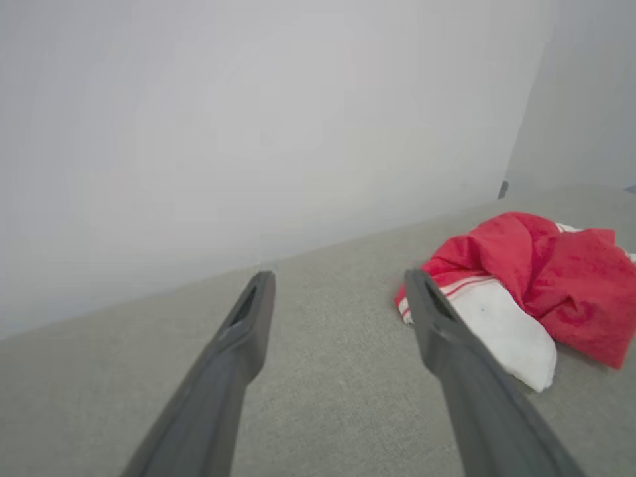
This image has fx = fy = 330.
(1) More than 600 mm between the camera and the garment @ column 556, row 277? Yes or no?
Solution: No.
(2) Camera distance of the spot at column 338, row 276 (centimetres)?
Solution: I'd estimate 38.2 cm.
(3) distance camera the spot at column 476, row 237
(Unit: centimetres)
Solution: Maybe 30.7 cm.
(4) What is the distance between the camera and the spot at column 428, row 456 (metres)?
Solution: Depth: 0.217 m.
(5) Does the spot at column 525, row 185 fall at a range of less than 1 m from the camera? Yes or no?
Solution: Yes.
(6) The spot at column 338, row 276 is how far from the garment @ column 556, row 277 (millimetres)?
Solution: Approximately 217 mm.
